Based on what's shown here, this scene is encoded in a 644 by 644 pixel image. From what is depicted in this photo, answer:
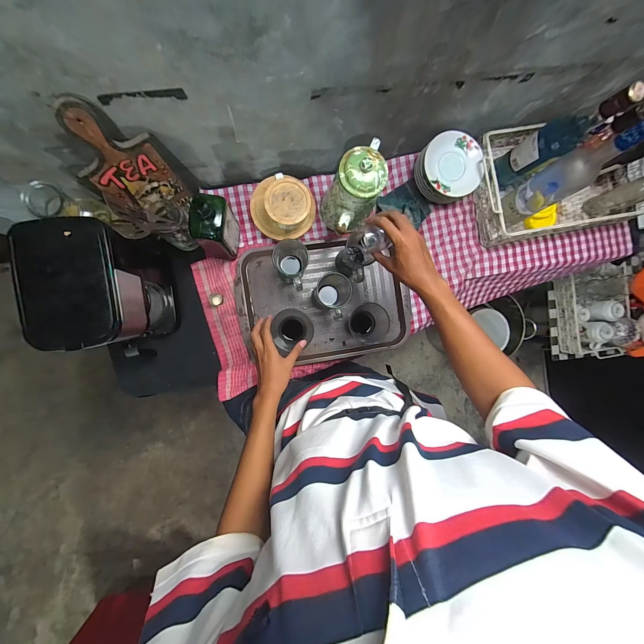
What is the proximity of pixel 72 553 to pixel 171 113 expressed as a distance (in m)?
1.881

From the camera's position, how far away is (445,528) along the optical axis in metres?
0.185

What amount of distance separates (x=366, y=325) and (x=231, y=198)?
47.5 centimetres

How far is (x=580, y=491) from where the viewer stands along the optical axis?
224mm

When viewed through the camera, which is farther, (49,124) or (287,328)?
(287,328)

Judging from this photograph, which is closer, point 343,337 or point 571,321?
point 343,337

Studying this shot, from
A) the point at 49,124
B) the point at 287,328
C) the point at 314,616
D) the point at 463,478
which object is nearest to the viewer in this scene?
the point at 314,616

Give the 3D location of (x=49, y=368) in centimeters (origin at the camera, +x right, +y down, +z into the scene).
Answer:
(-142.4, 24.2, 142.6)

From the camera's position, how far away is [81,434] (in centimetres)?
132.1

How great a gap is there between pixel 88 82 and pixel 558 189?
81.9 centimetres

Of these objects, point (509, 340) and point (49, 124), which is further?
point (509, 340)

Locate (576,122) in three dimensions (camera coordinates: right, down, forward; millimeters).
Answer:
(474, -371, 508)

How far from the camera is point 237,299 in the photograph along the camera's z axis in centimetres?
67.8

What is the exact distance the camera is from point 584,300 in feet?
3.539

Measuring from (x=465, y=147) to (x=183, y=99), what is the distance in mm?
606

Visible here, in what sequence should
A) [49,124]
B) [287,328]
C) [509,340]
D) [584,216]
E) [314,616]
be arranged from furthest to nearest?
[509,340], [584,216], [287,328], [49,124], [314,616]

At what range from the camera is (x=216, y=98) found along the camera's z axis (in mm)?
454

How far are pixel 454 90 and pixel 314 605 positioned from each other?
2.535ft

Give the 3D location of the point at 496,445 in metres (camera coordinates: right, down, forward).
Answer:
(0.204, 0.144, 0.319)

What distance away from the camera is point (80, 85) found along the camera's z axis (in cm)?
38.7

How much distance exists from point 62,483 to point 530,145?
2.136 m

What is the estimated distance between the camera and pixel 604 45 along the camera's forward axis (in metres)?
0.491

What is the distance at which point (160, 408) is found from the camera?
4.445 feet
